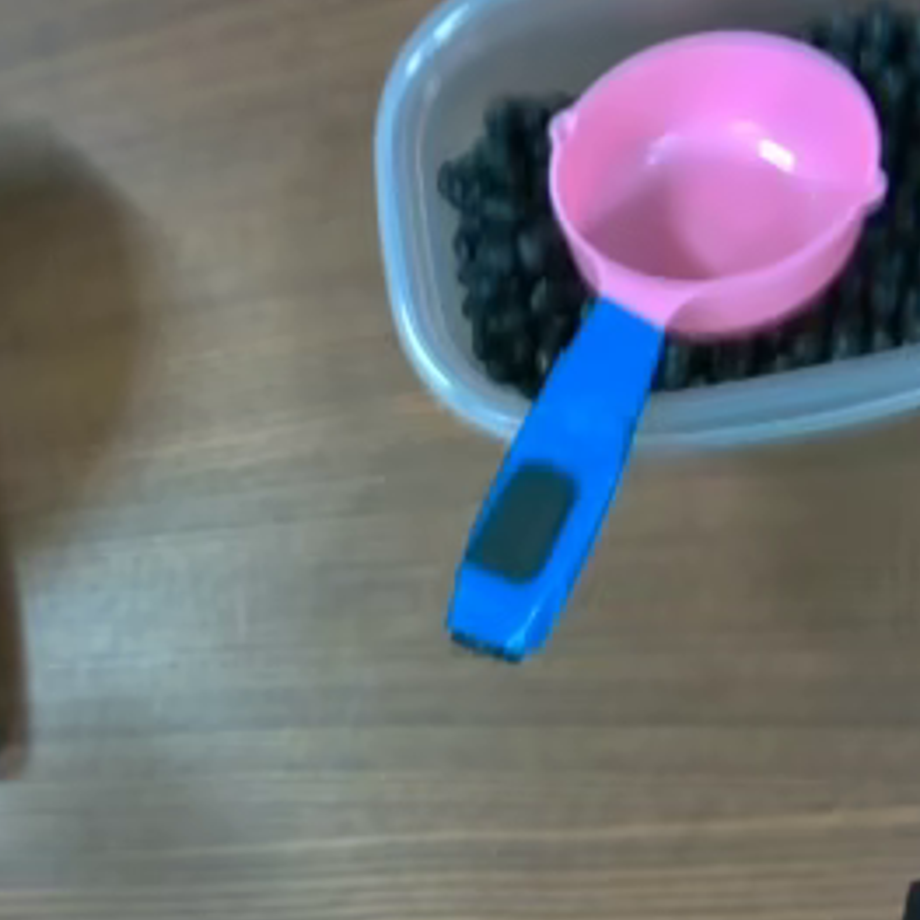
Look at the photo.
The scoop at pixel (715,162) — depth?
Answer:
about 0.29 metres
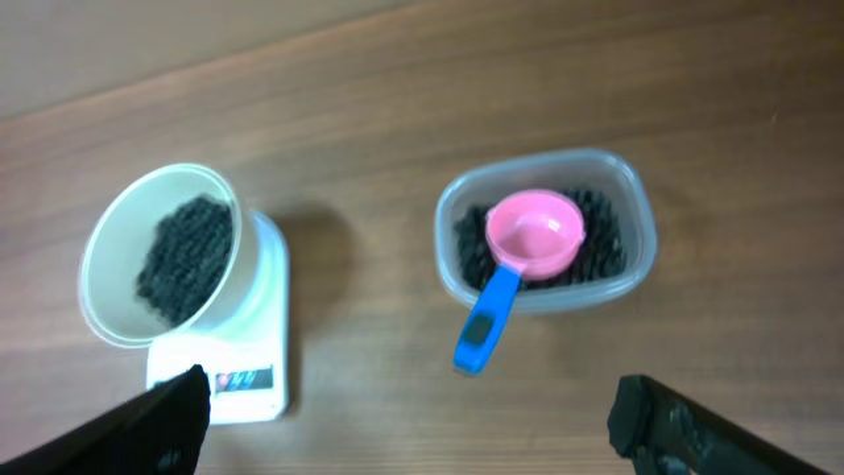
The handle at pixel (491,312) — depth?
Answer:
about 0.30 metres
